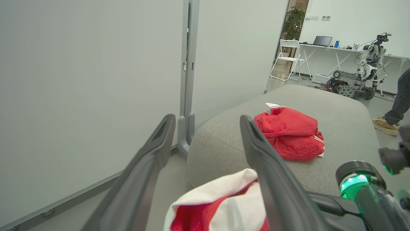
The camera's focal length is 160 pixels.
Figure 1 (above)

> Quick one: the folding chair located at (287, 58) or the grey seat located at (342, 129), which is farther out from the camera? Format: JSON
{"estimate": "folding chair"}
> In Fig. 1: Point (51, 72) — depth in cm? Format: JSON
{"estimate_cm": 39.1}
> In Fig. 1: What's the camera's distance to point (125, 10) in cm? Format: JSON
{"estimate_cm": 46.3}
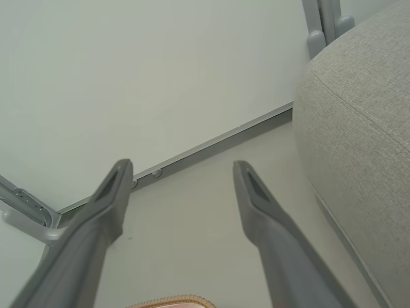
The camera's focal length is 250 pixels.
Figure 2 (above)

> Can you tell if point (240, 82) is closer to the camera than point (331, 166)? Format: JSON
{"estimate": false}
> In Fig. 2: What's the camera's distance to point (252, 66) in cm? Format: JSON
{"estimate_cm": 63.0}
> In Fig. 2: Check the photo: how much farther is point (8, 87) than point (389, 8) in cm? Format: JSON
{"estimate_cm": 20.6}
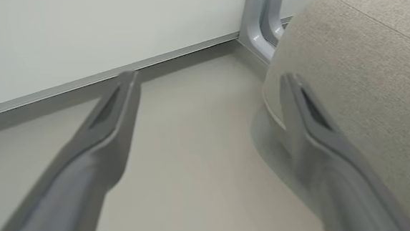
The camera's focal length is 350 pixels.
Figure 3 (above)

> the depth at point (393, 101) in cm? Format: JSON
{"estimate_cm": 39.1}
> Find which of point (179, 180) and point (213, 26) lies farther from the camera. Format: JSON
{"estimate": "point (213, 26)"}
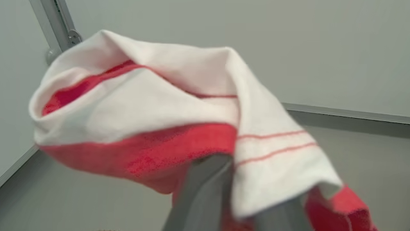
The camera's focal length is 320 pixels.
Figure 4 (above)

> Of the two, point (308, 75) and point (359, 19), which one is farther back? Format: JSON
{"estimate": "point (308, 75)"}
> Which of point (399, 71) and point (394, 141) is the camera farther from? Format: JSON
{"estimate": "point (394, 141)"}
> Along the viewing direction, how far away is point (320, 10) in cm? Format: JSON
{"estimate_cm": 58.1}
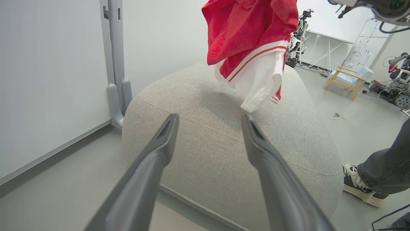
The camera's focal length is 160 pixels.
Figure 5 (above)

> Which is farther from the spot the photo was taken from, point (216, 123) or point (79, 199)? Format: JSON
{"estimate": "point (79, 199)"}
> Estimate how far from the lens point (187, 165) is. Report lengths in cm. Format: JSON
{"estimate_cm": 34.9}
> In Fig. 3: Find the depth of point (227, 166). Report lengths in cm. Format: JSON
{"estimate_cm": 62.7}
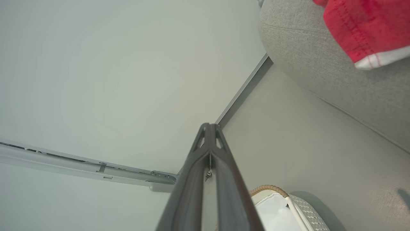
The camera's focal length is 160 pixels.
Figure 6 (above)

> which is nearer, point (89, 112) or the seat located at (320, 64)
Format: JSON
{"estimate": "seat located at (320, 64)"}
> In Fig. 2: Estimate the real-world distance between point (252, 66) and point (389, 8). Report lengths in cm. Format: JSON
{"estimate_cm": 31.3}
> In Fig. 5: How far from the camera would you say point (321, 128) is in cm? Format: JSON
{"estimate_cm": 39.2}
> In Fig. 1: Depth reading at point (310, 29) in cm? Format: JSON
{"estimate_cm": 344.0}
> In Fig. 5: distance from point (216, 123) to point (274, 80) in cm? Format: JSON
{"estimate_cm": 14.4}
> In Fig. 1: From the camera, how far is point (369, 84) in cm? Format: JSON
{"estimate_cm": 250.3}
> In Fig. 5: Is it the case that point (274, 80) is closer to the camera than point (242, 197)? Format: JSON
{"estimate": true}
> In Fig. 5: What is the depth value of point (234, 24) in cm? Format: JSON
{"estimate_cm": 27.3}
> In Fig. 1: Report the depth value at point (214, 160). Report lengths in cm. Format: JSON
{"estimate_cm": 49.8}
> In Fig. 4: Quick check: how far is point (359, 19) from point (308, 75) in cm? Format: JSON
{"estimate_cm": 16.0}
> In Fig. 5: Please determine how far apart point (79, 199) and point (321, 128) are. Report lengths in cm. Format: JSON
{"estimate_cm": 70.8}
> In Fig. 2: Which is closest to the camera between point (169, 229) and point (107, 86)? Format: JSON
{"estimate": "point (107, 86)"}
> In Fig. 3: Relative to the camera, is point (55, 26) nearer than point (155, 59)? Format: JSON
{"estimate": true}
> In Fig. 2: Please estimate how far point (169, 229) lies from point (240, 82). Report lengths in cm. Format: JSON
{"estimate_cm": 43.4}
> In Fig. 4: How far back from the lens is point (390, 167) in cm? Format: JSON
{"estimate_cm": 66.2}
